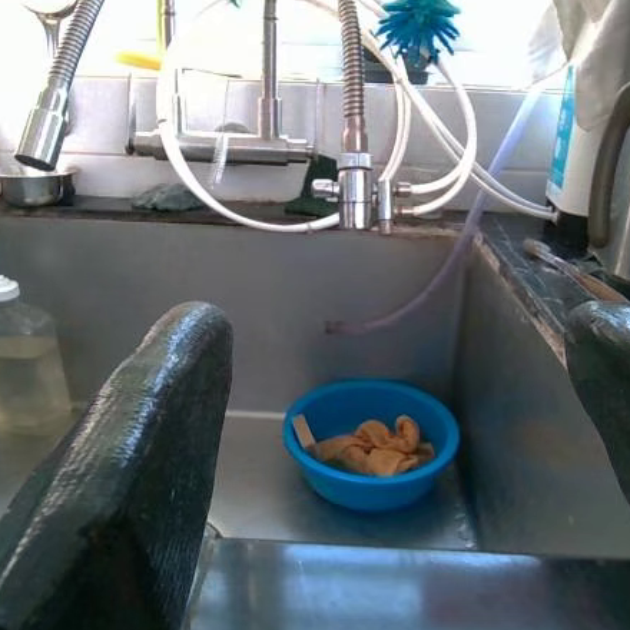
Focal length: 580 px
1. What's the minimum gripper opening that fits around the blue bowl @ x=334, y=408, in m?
0.153 m.
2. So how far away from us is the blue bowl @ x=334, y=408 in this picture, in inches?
23.2 in.
